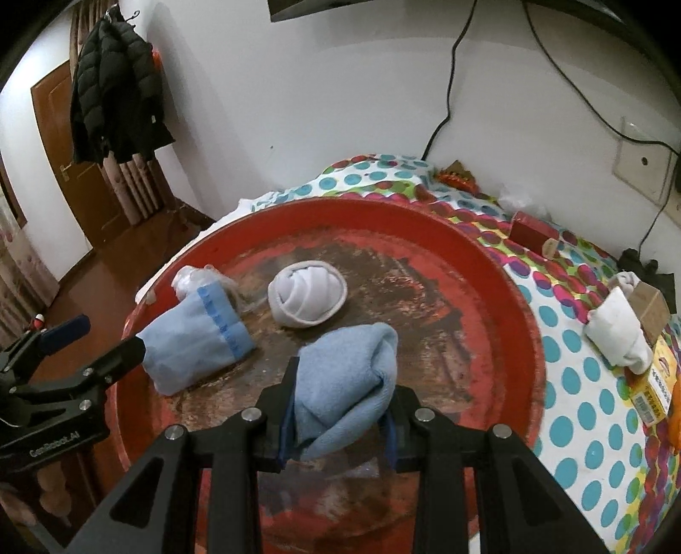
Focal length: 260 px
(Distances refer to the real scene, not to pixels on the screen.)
How far are the point at (341, 399) and the point at (158, 250) from each other? Reply in plain English.
From the point at (341, 399) to the point at (158, 250) it is 2026 mm.

How far are the point at (224, 134) and the point at (342, 238) from each other? Reply in plain English.
From the point at (224, 134) to the point at (342, 238) it is 800 mm.

How far are the point at (169, 333) and the point at (329, 463) from each other? Reply in plain English.
From the point at (169, 333) to the point at (329, 463) it is 139 mm.

distance from camera to the point at (158, 250)? Reply in plain English.
The camera depth at the point at (158, 250) is 1588 mm.

Where along the depth axis is the point at (169, 333), counting from the camera? Reply in plain English.
In camera coordinates, the point at (169, 333) has a depth of 159 mm.

Is the point at (329, 463) more than 79 mm from where the picture was taken? Write 1 for yes and 0 for no.
1

Depth of the point at (224, 134) from the viewer? Reply in plain English.
Measured from the camera, the point at (224, 134) is 743 mm away.

Which one is closer to the lens, the point at (342, 238) or the point at (341, 399), in this image? Reply in plain English.
Of the point at (342, 238) and the point at (341, 399), the camera is closer to the point at (341, 399).

